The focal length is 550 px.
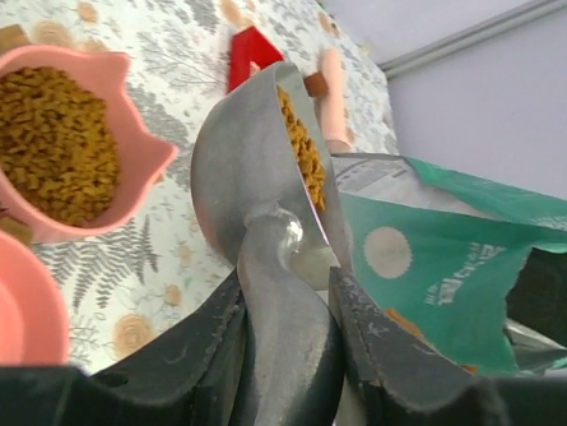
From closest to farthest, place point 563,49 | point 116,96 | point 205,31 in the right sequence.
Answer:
point 116,96 < point 205,31 < point 563,49

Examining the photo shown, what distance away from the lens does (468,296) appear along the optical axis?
13.39 inches

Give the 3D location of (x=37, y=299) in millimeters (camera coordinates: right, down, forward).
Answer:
(-141, 49, 318)

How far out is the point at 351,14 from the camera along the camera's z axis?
3.277 ft

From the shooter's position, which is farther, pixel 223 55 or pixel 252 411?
pixel 223 55

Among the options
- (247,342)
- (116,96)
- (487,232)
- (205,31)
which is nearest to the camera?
(247,342)

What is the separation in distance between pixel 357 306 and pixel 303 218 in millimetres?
48

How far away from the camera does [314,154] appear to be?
177 mm

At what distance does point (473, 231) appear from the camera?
0.373 metres

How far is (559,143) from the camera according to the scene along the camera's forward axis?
3.044 feet

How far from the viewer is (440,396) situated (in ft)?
0.225

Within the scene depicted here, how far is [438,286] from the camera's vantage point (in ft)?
1.219

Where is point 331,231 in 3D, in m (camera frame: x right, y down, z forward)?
(0.015, 0.006, 0.170)

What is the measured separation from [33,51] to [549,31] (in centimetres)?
93.4

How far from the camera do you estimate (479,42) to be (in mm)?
1053

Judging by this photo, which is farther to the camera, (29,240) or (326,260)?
(29,240)

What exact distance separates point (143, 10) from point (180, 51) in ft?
0.175

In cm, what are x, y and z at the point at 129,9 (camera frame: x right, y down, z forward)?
(-14.4, -19.1, 51.5)

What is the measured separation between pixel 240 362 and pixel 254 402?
0.40 inches

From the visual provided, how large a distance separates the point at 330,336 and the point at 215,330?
24 mm

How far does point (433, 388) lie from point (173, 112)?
0.493 m

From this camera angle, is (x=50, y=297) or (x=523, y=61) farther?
(x=523, y=61)

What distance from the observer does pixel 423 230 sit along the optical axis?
1.325 feet
